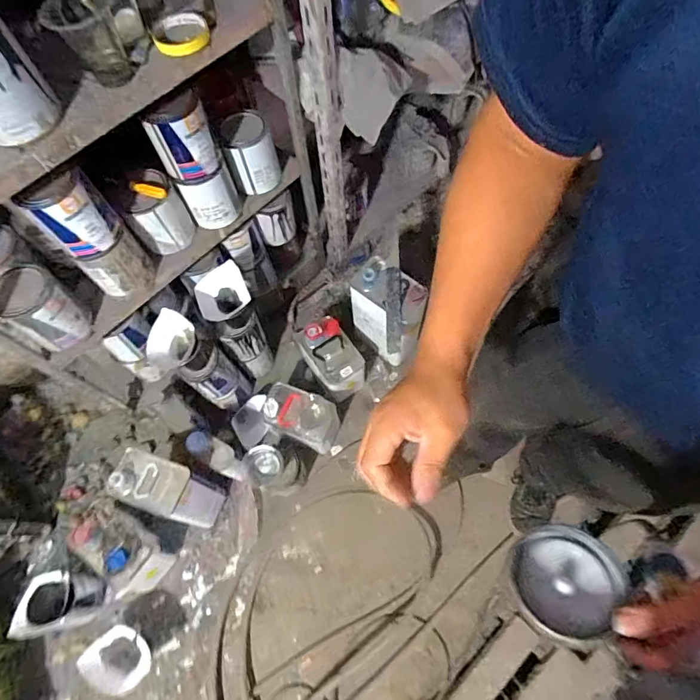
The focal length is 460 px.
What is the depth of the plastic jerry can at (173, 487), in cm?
106.9
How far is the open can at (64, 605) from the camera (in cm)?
102.4
